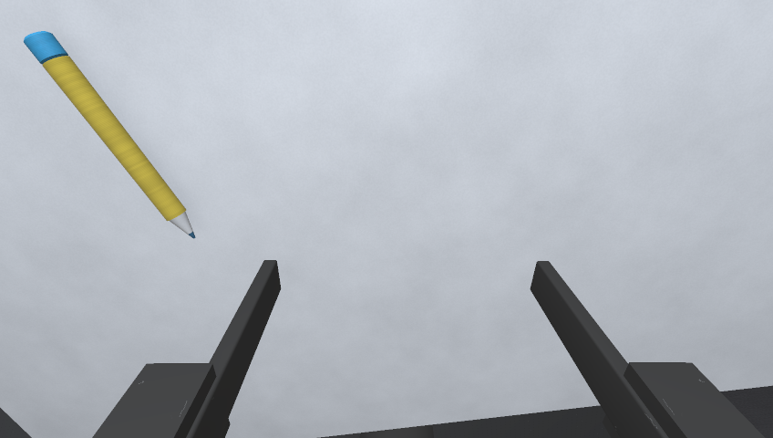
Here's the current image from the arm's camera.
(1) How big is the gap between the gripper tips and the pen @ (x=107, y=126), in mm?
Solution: 145
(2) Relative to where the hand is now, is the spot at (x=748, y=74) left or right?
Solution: right
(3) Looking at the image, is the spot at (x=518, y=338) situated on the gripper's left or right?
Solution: right
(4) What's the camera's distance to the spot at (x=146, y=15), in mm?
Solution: 142
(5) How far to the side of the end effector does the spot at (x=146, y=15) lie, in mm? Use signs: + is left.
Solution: +104
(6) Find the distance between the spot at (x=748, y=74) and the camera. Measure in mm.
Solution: 152
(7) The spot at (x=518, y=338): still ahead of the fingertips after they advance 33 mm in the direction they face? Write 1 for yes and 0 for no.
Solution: 1
